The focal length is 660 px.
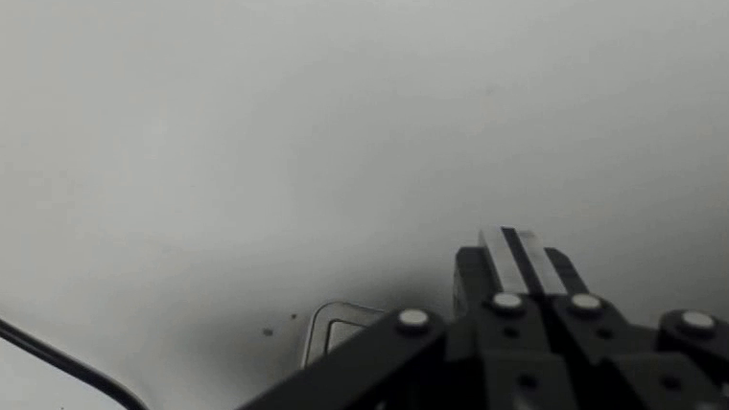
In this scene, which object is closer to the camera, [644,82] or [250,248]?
[644,82]

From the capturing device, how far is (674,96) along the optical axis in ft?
0.77

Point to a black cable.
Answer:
(35, 347)

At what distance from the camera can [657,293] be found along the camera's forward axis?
29.4 centimetres

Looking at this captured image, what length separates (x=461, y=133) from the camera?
251mm

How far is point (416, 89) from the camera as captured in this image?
241 millimetres

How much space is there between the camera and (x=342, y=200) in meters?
0.28

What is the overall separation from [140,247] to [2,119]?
0.255 feet

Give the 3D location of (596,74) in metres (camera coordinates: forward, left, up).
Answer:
(0.231, -0.083, 0.047)

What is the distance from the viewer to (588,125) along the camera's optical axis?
244 mm

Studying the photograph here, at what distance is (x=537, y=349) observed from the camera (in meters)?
0.11

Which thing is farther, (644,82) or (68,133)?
(68,133)

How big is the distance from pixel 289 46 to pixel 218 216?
88mm

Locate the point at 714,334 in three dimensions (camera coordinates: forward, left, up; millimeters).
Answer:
(115, -62, -23)

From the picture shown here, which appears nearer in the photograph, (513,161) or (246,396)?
(513,161)

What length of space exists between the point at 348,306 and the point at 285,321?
1.94 inches

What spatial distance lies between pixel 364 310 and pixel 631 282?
0.392 ft

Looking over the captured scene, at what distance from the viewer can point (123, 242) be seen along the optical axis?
0.985 ft
